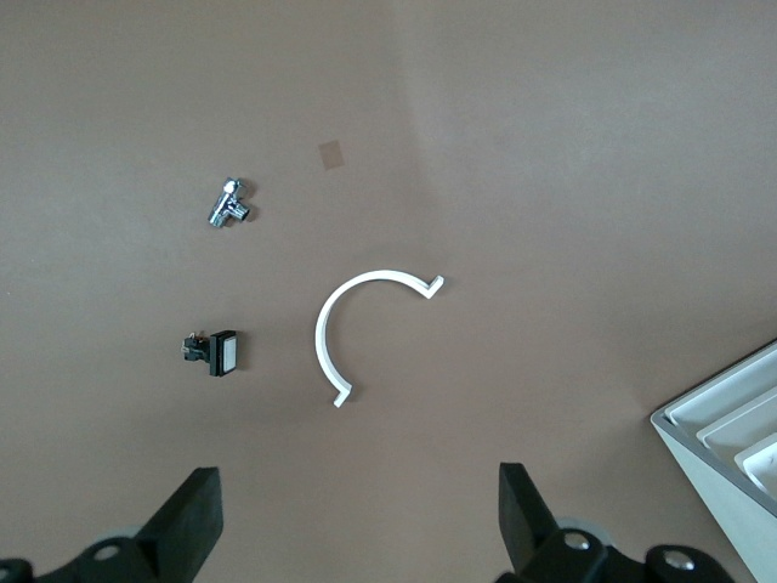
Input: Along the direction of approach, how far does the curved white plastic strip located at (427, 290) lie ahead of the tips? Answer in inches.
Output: I'd say 14.9 inches.
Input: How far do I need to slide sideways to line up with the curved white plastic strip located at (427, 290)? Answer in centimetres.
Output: Around 5.0 centimetres to the right.
